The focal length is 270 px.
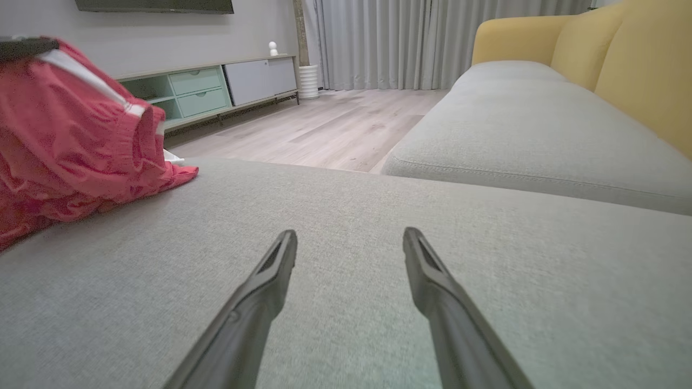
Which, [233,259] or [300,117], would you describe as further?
[300,117]

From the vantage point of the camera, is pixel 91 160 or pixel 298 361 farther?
pixel 91 160

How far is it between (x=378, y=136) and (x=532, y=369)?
1.76 metres

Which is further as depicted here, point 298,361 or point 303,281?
point 303,281

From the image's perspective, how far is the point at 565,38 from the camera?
1.70 m

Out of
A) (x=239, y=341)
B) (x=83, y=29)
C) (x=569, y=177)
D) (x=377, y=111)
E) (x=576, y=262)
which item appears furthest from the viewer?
(x=377, y=111)

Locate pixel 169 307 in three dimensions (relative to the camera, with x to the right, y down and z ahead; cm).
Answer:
(-13.0, 6.8, 19.3)

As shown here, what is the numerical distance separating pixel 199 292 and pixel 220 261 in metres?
0.03

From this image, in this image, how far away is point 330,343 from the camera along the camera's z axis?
6.23 inches

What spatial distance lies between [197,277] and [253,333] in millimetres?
178

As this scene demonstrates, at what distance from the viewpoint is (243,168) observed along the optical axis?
44.3 centimetres

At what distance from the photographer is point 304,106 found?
290.6 cm

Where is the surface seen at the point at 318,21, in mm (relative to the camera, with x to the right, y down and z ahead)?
(-370, -2571, 3476)

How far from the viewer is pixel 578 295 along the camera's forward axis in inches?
6.74

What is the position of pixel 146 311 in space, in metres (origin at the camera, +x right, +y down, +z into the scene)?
(-0.147, 0.071, 0.193)

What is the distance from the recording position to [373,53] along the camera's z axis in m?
3.39

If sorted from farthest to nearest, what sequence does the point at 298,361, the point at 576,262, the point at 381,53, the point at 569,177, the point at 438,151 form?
the point at 381,53 → the point at 438,151 → the point at 569,177 → the point at 576,262 → the point at 298,361

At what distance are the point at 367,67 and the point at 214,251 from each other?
3.84 meters

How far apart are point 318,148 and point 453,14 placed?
2532 millimetres

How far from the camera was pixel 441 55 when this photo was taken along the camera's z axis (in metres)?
3.09

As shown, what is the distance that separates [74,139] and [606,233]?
1.687ft

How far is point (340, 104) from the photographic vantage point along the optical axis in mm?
2885

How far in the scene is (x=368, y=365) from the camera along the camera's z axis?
146 mm
